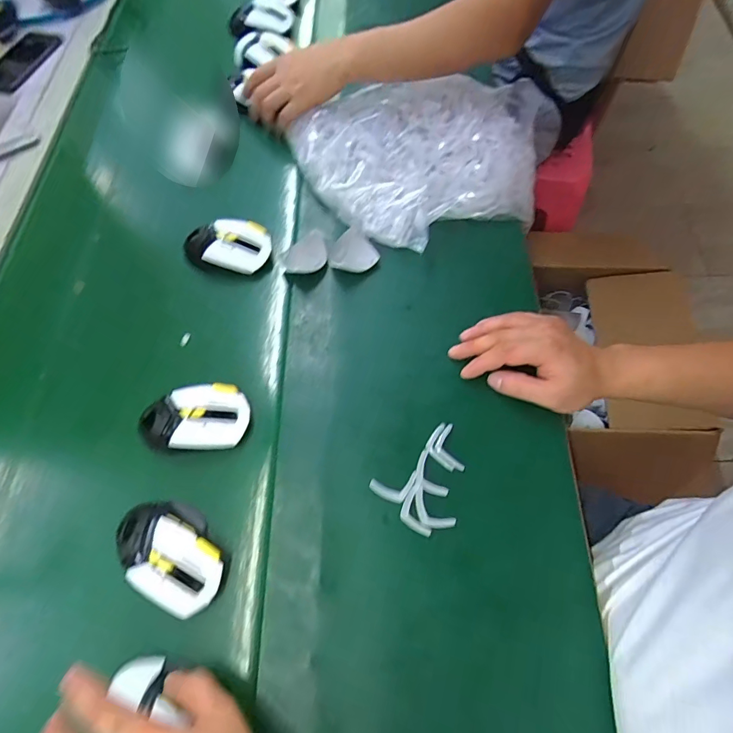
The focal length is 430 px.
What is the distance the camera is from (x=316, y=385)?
0.473 metres

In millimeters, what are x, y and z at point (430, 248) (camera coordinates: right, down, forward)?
(81, -151, 553)

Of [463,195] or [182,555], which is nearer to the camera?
[182,555]

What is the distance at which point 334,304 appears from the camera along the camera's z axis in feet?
1.703

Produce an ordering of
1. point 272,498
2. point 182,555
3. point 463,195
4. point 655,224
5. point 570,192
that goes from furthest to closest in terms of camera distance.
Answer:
point 655,224
point 570,192
point 463,195
point 272,498
point 182,555

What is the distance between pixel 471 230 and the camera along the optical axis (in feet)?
1.880

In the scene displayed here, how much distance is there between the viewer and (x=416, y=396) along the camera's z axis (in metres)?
0.463

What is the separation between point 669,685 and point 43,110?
1016 mm

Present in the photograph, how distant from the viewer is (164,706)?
340 mm

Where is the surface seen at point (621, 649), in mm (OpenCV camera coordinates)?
(204, 227, 349)

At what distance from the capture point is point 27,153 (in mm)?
636

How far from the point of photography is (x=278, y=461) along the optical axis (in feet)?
1.472

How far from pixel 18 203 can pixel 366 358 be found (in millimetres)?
536

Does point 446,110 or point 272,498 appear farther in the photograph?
point 446,110

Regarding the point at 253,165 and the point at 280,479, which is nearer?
the point at 280,479

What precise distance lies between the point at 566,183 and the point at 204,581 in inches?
38.77

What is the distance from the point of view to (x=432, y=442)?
44.7 centimetres

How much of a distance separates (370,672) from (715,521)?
0.295m

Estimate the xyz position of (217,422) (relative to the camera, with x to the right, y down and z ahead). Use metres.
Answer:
(-0.153, 0.058, 0.447)

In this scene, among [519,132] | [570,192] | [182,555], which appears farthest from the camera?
[570,192]

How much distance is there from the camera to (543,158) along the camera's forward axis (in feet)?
2.921

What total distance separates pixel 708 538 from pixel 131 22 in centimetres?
110.5

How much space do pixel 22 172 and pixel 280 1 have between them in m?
0.521
